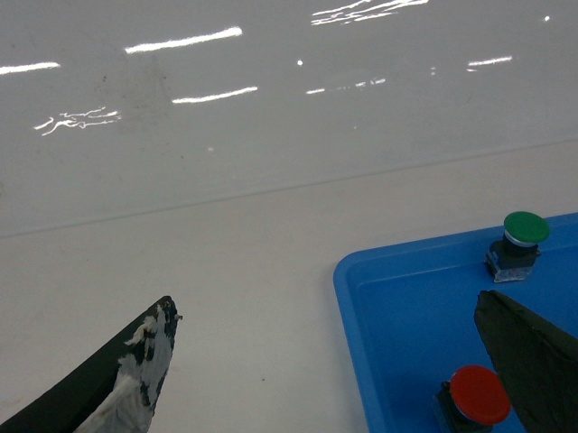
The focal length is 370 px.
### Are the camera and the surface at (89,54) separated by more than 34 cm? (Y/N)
Y

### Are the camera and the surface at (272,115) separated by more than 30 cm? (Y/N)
Y

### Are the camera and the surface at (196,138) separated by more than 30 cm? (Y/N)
Y

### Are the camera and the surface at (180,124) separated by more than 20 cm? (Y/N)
Y

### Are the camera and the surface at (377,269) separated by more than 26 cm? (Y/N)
Y

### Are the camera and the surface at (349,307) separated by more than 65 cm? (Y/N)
N

